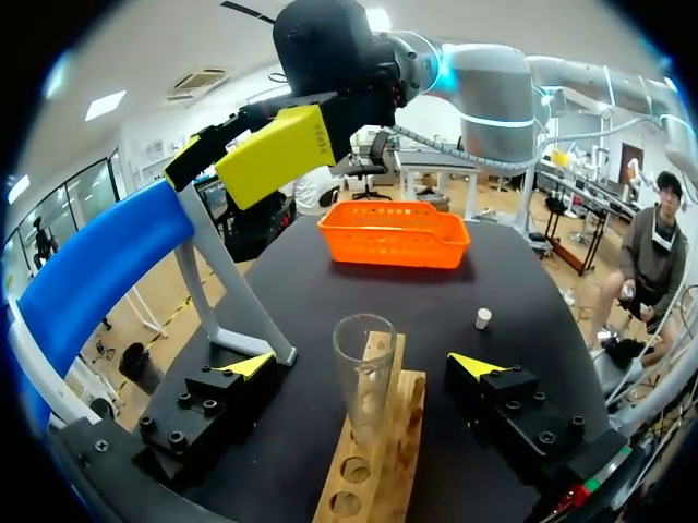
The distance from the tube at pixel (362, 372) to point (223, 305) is 43 cm.
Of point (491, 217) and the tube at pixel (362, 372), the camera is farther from point (491, 217).
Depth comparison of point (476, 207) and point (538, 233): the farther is point (476, 207).
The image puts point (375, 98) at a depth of 9 cm.
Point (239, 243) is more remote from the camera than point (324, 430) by 96 cm.
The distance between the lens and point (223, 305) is 40 cm.
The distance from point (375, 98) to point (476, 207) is 321 cm.
